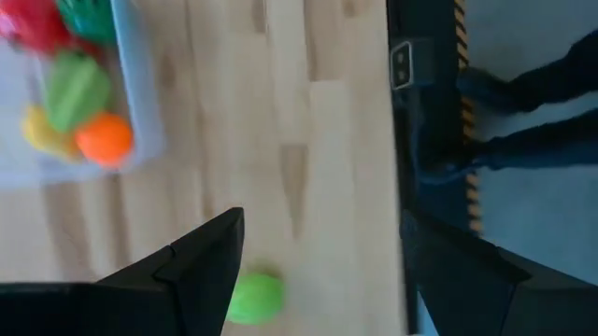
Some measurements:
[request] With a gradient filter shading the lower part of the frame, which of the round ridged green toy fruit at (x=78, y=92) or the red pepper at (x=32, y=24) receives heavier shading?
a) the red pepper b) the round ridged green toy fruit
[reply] b) the round ridged green toy fruit
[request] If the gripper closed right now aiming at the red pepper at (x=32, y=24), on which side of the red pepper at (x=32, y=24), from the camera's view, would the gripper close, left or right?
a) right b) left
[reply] a) right
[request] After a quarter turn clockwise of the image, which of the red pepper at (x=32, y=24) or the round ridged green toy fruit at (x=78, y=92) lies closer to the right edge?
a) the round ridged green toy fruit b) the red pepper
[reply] b) the red pepper
